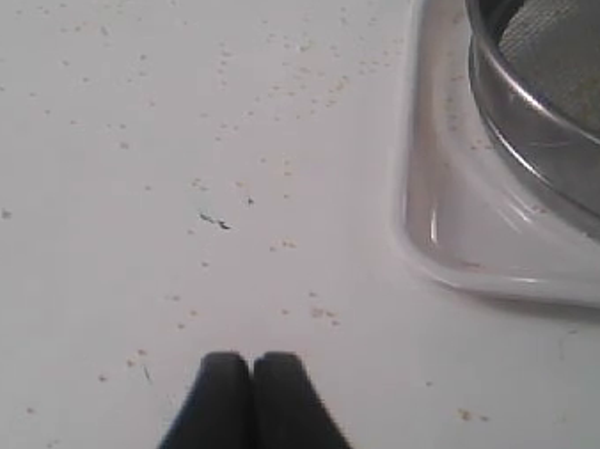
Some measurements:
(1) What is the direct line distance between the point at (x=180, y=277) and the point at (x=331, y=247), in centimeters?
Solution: Approx. 6 cm
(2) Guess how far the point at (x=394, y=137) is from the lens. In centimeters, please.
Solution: Approx. 35 cm
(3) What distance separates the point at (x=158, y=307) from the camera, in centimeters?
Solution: Approx. 30 cm
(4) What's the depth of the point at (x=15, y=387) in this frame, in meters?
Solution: Approx. 0.28 m
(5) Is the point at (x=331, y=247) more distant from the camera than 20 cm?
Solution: Yep
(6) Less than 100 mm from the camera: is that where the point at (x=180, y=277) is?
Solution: Nope
